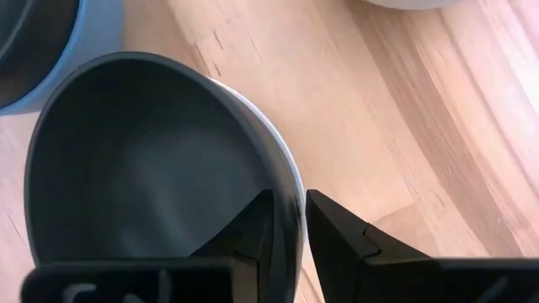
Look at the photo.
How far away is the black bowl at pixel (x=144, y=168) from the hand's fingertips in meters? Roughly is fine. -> 0.10 meters.
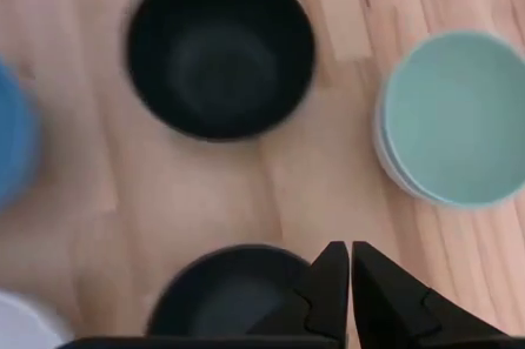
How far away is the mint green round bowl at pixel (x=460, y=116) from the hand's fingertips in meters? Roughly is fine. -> 0.32 meters.
